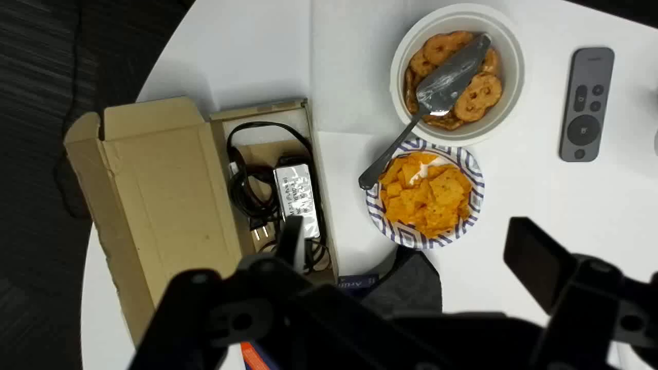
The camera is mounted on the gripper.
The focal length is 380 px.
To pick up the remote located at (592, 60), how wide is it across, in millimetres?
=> 48 millimetres
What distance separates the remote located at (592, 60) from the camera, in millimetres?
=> 454 millimetres
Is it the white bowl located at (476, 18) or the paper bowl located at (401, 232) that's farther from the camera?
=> The paper bowl
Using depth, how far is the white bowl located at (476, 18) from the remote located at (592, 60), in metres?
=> 0.163 metres
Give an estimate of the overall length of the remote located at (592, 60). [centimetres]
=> 13.9 centimetres
